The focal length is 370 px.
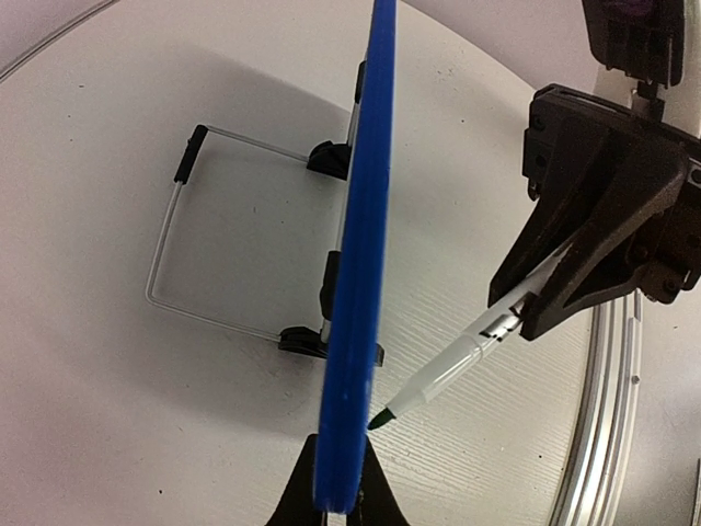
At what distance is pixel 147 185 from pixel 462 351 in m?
0.266

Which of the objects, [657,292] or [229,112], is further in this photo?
[229,112]

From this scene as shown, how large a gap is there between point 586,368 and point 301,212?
0.343 meters

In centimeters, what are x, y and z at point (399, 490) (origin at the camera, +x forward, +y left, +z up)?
(23.5, -4.3, -17.2)

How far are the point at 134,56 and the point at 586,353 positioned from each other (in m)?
0.586

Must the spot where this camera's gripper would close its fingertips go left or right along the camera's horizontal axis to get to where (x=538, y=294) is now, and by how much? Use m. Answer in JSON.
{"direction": "right", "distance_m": 0.059}

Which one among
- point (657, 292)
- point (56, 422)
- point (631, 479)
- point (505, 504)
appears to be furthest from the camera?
point (631, 479)

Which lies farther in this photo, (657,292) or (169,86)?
(169,86)

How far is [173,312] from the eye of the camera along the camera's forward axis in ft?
0.781

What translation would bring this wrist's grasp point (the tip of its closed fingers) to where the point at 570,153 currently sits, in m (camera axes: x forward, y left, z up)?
(0.020, -0.082, 0.089)

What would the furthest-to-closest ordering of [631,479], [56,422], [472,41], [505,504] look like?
[472,41], [631,479], [505,504], [56,422]

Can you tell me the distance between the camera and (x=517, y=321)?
0.328ft

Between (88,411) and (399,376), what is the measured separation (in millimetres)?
226

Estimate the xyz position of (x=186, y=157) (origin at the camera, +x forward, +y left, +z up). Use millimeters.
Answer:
(270, 121, 78)

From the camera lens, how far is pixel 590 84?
503mm

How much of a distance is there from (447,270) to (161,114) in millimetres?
295

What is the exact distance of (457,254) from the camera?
0.334 m

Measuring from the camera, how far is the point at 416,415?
263mm

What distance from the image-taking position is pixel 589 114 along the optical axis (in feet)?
0.372

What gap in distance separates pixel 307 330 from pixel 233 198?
0.394 ft

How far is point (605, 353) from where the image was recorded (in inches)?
13.43

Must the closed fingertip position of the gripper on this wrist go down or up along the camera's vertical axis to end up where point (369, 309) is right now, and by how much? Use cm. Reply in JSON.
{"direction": "up", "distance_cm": 4.5}

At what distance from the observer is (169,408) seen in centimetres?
21.3

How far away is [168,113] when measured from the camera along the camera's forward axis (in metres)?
0.297

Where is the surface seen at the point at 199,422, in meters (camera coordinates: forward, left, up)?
(0.216, 0.092, -0.108)

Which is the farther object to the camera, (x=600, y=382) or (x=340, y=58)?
(x=340, y=58)

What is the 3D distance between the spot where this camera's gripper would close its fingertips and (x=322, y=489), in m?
0.053
